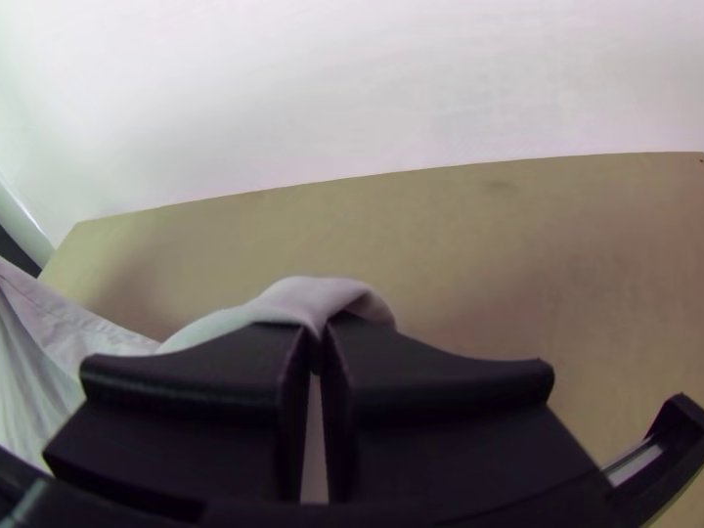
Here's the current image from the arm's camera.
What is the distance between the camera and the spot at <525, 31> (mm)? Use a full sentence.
The spot at <525, 31> has a depth from the camera of 233 mm.

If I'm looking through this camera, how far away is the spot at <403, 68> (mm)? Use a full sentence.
The range from the camera to the spot at <403, 68> is 291 mm.

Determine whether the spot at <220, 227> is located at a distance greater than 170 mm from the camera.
Yes

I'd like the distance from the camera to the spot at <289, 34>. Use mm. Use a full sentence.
In camera coordinates, the spot at <289, 34> has a depth of 277 mm.

